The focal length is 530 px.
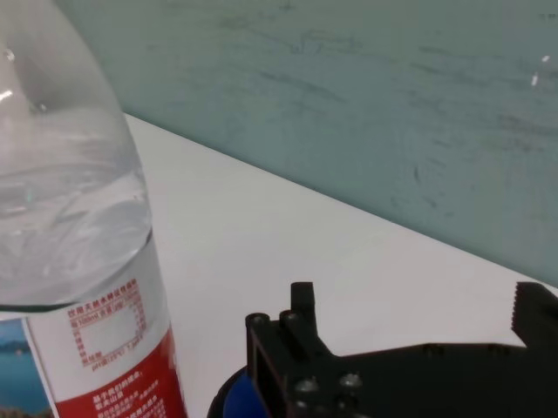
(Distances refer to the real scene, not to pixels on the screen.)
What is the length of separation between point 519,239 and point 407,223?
94 mm

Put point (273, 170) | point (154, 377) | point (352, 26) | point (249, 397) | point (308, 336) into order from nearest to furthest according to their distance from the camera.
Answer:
point (308, 336) < point (154, 377) < point (249, 397) < point (352, 26) < point (273, 170)

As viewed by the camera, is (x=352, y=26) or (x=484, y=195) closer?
(x=484, y=195)

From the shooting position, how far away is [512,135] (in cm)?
33.6

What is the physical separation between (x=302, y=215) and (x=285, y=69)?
0.14 m

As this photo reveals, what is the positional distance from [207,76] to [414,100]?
0.28 metres

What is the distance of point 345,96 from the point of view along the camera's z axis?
437mm

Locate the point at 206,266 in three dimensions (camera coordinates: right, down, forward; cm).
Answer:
(-6.0, 3.7, 39.0)

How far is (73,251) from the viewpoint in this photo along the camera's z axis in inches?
5.54

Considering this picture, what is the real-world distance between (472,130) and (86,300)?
0.29 metres

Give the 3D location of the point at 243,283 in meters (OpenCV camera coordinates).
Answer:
(-0.030, 0.047, 0.368)

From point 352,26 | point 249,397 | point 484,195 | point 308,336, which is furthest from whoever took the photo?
point 352,26

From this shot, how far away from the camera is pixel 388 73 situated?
39.5cm

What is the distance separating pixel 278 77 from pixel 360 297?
243 millimetres

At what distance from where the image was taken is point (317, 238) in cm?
42.0

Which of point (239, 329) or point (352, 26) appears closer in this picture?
point (239, 329)

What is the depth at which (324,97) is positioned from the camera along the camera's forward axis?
0.46 meters

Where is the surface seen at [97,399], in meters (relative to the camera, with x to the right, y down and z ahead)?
(-0.056, 0.054, 0.157)

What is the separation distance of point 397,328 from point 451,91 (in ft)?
0.54

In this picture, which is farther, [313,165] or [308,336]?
[313,165]

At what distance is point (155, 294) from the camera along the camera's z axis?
0.17 metres

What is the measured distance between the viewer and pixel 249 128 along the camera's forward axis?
0.56 m

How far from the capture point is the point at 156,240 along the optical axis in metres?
0.43
